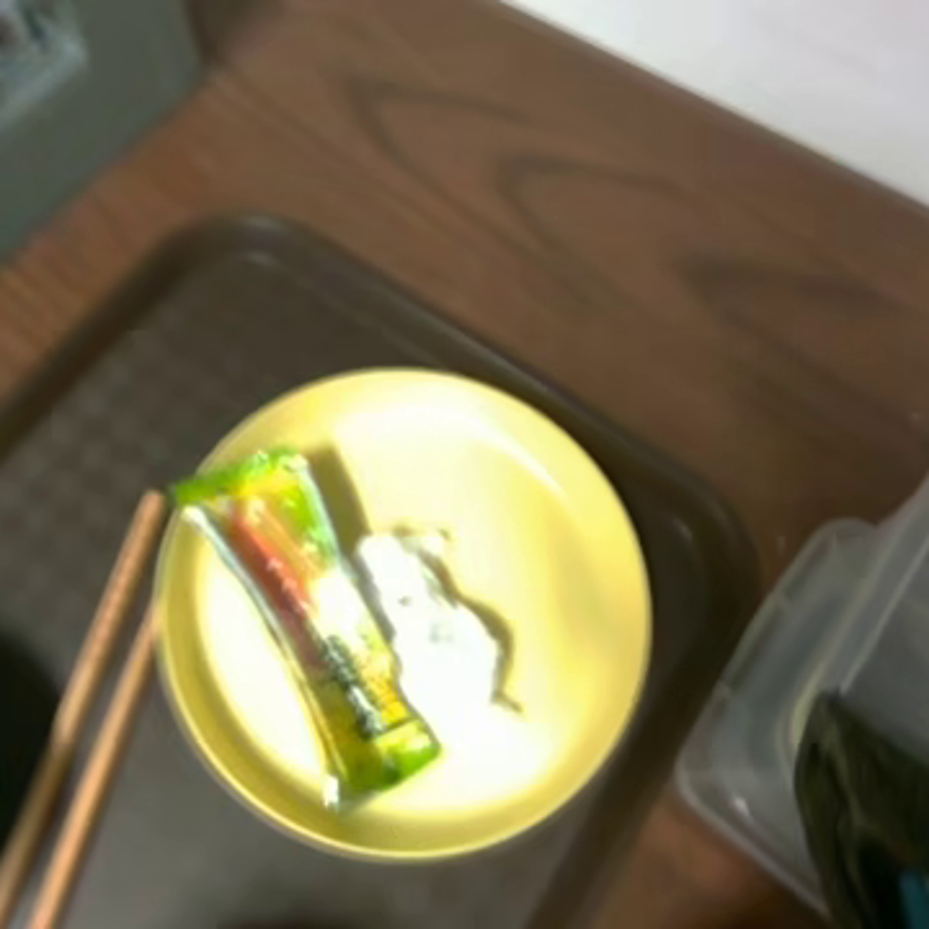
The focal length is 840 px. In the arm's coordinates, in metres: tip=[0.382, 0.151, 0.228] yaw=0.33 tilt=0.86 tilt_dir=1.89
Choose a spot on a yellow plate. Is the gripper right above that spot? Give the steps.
Yellow plate: pixel (460, 463)
Going straight down, the gripper lands at: (366, 822)
Gap right in the picture ≈ 0.037 m
Gap up in the picture ≈ 0.138 m
Picture right, in the arm's axes = (cos(yaw), sin(yaw)) = (cos(0.33), sin(0.33)) = (0.946, 0.324)
Picture up, in the arm's axes = (-sin(yaw), cos(yaw)) = (-0.324, 0.946)
Move = gap right · picture right + gap up · picture up = 0.037 · (0.946, 0.324) + 0.138 · (-0.324, 0.946) = (-0.010, 0.143) m
Target = tip + move = (0.382, 0.151) + (-0.010, 0.143) = (0.372, 0.294) m
Distance to move = √((-0.010)² + 0.143²) = 0.143 m
Lined up (within 0.02 m)? 0.143 ≥ 0.02, so no
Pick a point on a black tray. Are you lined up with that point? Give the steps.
Black tray: pixel (254, 310)
Going straight down, the gripper lands at: (366, 822)
Gap right in the picture ≈ -0.055 m
Gap up in the picture ≈ 0.214 m
Picture right, in the arm's axes = (cos(yaw), sin(yaw)) = (cos(0.33), sin(0.33)) = (0.946, 0.324)
Picture up, in the arm's axes = (-sin(yaw), cos(yaw)) = (-0.324, 0.946)
Move = gap right · picture right + gap up · picture up = -0.055 · (0.946, 0.324) + 0.214 · (-0.324, 0.946) = (-0.121, 0.185) m
Target = tip + move = (0.382, 0.151) + (-0.121, 0.185) = (0.261, 0.336) m
Distance to move = √((-0.121)² + 0.185²) = 0.221 m
Lined up (within 0.02 m)? 0.221 ≥ 0.02, so no
